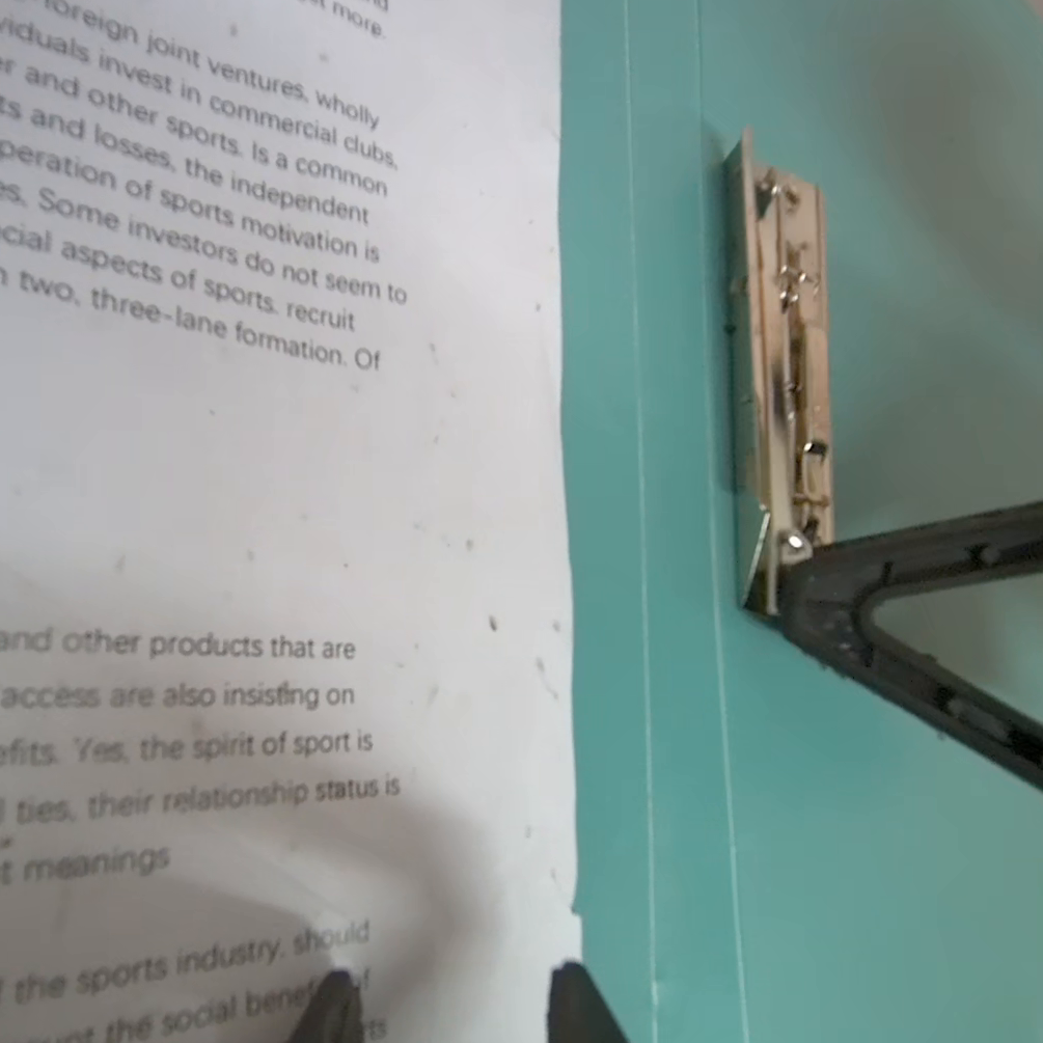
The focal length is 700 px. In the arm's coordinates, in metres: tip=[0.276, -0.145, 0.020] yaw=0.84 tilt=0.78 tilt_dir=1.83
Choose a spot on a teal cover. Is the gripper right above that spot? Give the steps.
Teal cover: pixel (870, 936)
Spot straight below the gripper: (416, 988)
Gap right in the image ~ 0.110 m
Gap up in the image ~ -0.007 m (measured parallel to the ground, though from here the point appears above the landing spot)
Image right, in the arm's axes = (cos(yaw), sin(yaw)) = (cos(0.84), sin(0.84)) = (0.667, 0.745)
Image up, in the arm's axes = (-sin(yaw), cos(yaw)) = (-0.745, 0.667)
Move = gap right * image right + gap up * image up = 0.110 * (0.667, 0.745) + (-0.007) * (-0.745, 0.667) = (0.079, 0.077) m
Goal = tip + move = (0.276, -0.145) + (0.079, 0.077) = (0.355, -0.068) m
Length of the move = sqrt(0.079**2 + 0.077**2) = 0.110 m
Lined up (within 0.02 m)? 0.110 >= 0.02, so no
